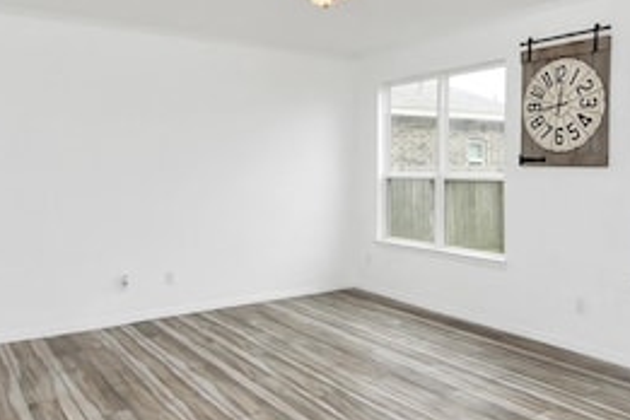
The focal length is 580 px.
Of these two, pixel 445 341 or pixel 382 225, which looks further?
pixel 382 225

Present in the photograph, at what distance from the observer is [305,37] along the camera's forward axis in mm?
5328

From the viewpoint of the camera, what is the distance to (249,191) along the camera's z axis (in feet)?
18.8

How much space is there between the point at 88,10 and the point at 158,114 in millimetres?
1031

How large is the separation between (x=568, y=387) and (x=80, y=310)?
12.2ft

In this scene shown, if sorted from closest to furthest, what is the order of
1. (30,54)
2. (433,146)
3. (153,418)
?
(153,418) < (30,54) < (433,146)

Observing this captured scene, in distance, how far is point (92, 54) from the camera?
484 cm

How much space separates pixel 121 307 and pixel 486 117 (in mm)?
3554

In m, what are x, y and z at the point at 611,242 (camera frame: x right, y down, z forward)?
(2.07, 0.22, 3.91)

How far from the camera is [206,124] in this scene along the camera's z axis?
5452 mm

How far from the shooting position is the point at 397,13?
14.8 feet

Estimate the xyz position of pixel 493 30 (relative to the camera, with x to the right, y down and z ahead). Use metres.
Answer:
(1.51, -1.51, 4.70)

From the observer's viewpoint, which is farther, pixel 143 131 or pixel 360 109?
pixel 360 109

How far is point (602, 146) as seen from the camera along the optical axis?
12.8 feet

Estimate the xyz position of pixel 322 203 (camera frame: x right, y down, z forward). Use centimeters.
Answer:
(12, -8, 622)

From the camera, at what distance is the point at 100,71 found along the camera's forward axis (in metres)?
4.89

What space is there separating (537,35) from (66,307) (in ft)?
14.1

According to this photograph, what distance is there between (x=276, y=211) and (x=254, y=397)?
2.65 meters

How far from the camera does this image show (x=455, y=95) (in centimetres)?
535

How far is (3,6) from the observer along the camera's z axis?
14.4ft

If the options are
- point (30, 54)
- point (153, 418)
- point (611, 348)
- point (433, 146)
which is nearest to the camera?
point (153, 418)

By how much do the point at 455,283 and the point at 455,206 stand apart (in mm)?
721
